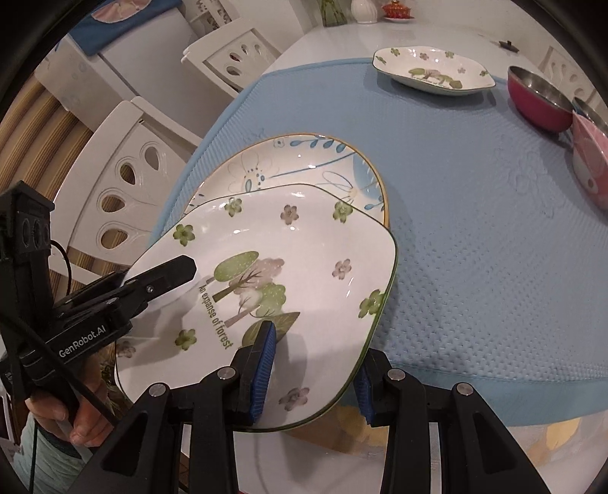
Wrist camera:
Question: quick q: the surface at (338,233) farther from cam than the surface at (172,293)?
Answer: no

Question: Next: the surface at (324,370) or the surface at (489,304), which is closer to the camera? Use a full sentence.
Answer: Looking at the surface at (324,370) and the surface at (489,304), what sits nearer the lens is the surface at (324,370).

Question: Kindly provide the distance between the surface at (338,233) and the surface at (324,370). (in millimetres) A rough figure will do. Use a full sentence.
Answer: Measured in 3D, the distance from the surface at (338,233) to the surface at (324,370) is 73 mm.

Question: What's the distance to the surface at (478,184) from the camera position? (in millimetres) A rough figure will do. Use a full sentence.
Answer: The camera is separated from the surface at (478,184) by 155 mm.

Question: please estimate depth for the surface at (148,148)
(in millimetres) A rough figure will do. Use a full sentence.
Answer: From the viewpoint of this photo, the surface at (148,148) is 320 mm away.

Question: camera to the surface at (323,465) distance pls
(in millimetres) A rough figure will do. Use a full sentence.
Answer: From the look of it, the surface at (323,465) is 130 mm from the camera.

